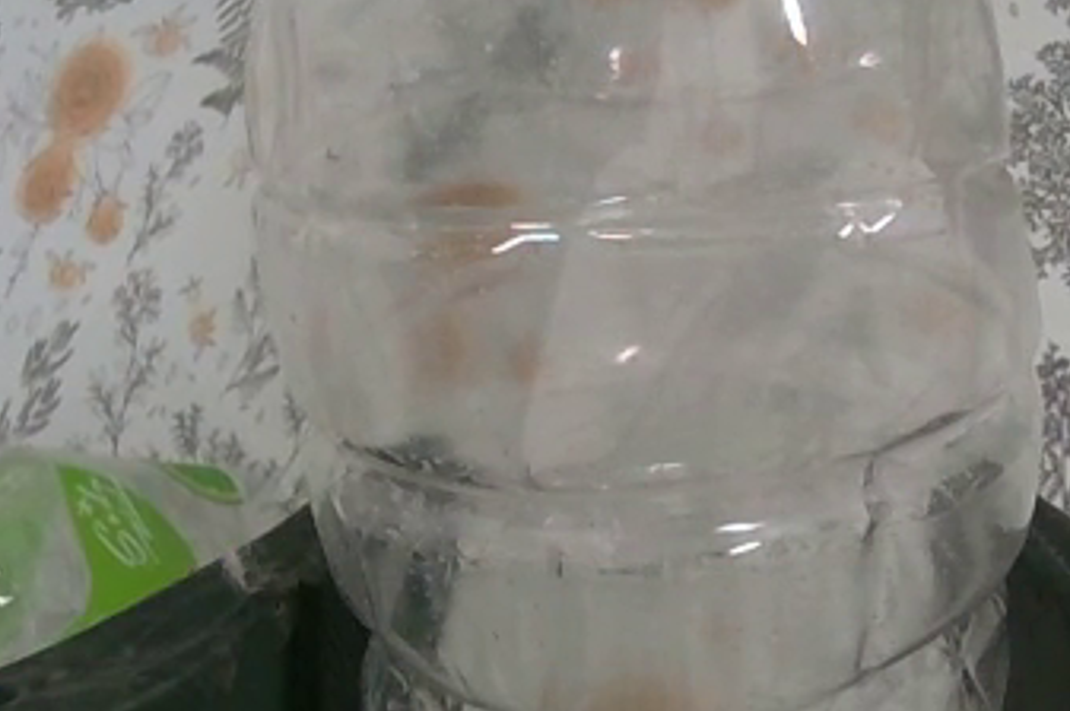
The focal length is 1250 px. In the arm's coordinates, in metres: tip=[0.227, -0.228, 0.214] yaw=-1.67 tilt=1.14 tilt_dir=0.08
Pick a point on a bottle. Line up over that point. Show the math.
Bottle: pixel (649, 265)
Spot straight below the gripper: (988, 547)
Gap right in the picture ≈ 0.028 m, after correcting for the viewing angle (in raw pixels, the point is left of the landing spot)
Gap up in the picture ≈ 0.004 m
Picture right, in the arm's axes = (cos(yaw), sin(yaw)) = (cos(-1.67), sin(-1.67)) = (-0.099, -0.995)
Picture up, in the arm's axes = (-sin(yaw), cos(yaw)) = (0.995, -0.099)
Move = gap right · picture right + gap up · picture up = 0.028 · (-0.099, -0.995) + 0.004 · (0.995, -0.099) = (0.001, -0.028) m
Goal = tip + move = (0.227, -0.228) + (0.001, -0.028) = (0.228, -0.256) m
Distance to move = √(0.001² + (-0.028)²) = 0.028 m
Lined up to begin with (within 0.02 m)? 0.028 ≥ 0.02, so no
